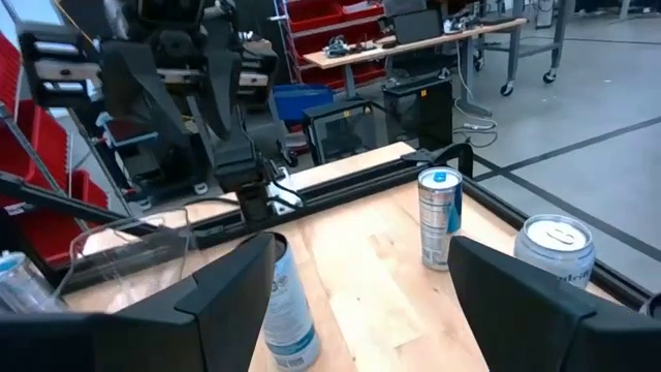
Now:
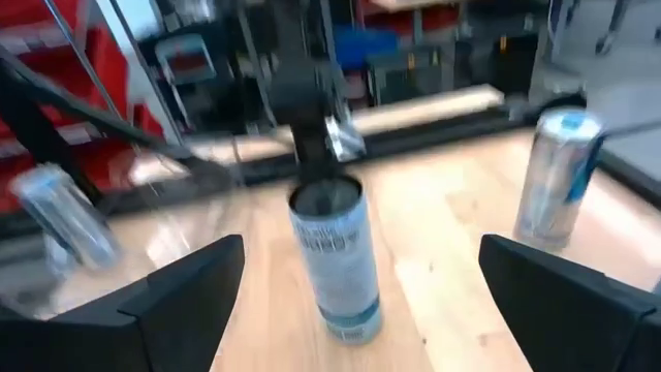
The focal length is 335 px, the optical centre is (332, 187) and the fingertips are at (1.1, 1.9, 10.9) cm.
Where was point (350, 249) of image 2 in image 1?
[281, 290]
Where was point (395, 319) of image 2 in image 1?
[330, 344]
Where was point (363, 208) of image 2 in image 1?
[289, 258]
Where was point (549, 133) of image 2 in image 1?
[426, 186]
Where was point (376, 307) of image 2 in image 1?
[312, 336]
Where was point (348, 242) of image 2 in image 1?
[279, 285]
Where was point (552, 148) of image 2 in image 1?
[430, 195]
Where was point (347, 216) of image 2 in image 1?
[276, 265]
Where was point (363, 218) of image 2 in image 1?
[289, 266]
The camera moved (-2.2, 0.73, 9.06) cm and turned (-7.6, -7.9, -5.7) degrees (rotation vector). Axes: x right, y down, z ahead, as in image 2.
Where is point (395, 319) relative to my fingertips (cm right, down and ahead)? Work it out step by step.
Match in image 1: (330, 344)
Lens distortion: small
Without the rotation = (330, 344) rotated by (7.6, 7.9, 5.7) degrees = (363, 295)
Disparity in x = 363 - 395 = -32 px
Pixels from centre = 363 - 332 = 31 px
Depth = (focal length × move right - pixels from centre × move ahead) / disparity = (335 × (-2.2) - 31 × 9.06) / (-32) = (-737 - 280.86) / (-32) = -1017.86 / (-32) = 31.8 cm
Right of the camera = (x - centre x) × depth / focal length = (395 - 332) × 31.8 / 335 = 6.0 cm
Down from the camera = (y - centre y) × depth / focal length = (319 - 187) × 31.8 / 335 = 12.5 cm
Offset = (right, down, depth) - fingertips = (6.0, 12.5, 31.8) - (1.1, 1.9, 10.9) = (4.9, 10.6, 20.9) cm
Is that point where the fingertips would close? no
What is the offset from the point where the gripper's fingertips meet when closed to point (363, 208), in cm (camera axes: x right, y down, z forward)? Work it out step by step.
Match in image 1: (289, 258)
Lens distortion: small
Without the rotation = (289, 258) rotated by (7.6, 7.9, 5.7) degrees = (331, 210)
Disparity in x = 331 - 363 = -32 px
Pixels from centre = 331 - 332 = -1 px
Depth = (focal length × move right - pixels from centre × move ahead) / disparity = (335 × (-2.2) - (-1) × 9.06) / (-32) = (-737 - (-9.06)) / (-32) = -727.94 / (-32) = 22.7 cm
Right of the camera = (x - centre x) × depth / focal length = (363 - 332) × 22.7 / 335 = 2.1 cm
Down from the camera = (y - centre y) × depth / focal length = (208 - 187) × 22.7 / 335 = 1.4 cm
Offset = (right, down, depth) - fingertips = (2.1, 1.4, 22.7) - (1.1, 1.9, 10.9) = (1.0, -0.5, 11.8) cm
Is that point where the fingertips would close? no
